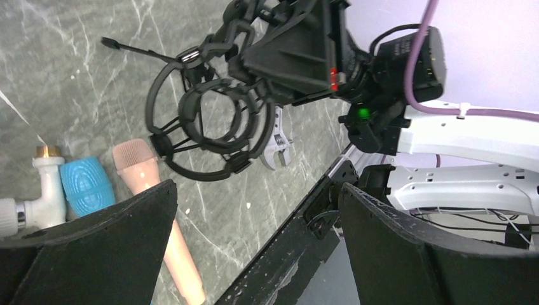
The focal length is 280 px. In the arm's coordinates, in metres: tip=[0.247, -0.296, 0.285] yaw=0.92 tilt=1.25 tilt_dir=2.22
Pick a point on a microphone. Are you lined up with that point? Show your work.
Microphone: at (135, 160)
Spot straight below the gripper: (132, 209)
Error right in the picture ≈ -0.015 m
Error up in the picture ≈ 0.055 m
Picture right, in the arm's axes = (cos(yaw), sin(yaw)) = (cos(0.92), sin(0.92)) = (0.606, 0.796)
Picture up, in the arm's axes = (-sin(yaw), cos(yaw)) = (-0.796, 0.606)
Move = error right × picture right + error up × picture up = -0.015 × (0.606, 0.796) + 0.055 × (-0.796, 0.606) = (-0.053, 0.021) m
New position = tip + move = (0.247, -0.296) + (-0.053, 0.021) = (0.194, -0.275) m
Distance to move = √((-0.053)² + 0.021²) = 0.057 m
Lined up (within 0.02 m)? 0.057 ≥ 0.02, so no
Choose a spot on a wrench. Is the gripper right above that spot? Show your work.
Wrench: at (279, 144)
Spot straight below the gripper: (132, 209)
Error right in the picture ≈ 0.232 m
Error up in the picture ≈ 0.130 m
Picture right, in the arm's axes = (cos(yaw), sin(yaw)) = (cos(0.92), sin(0.92)) = (0.606, 0.796)
Picture up, in the arm's axes = (-sin(yaw), cos(yaw)) = (-0.796, 0.606)
Move = error right × picture right + error up × picture up = 0.232 × (0.606, 0.796) + 0.130 × (-0.796, 0.606) = (0.037, 0.263) m
New position = tip + move = (0.247, -0.296) + (0.037, 0.263) = (0.284, -0.033) m
Distance to move = √(0.037² + 0.263²) = 0.266 m
Lined up (within 0.02 m)? 0.266 ≥ 0.02, so no
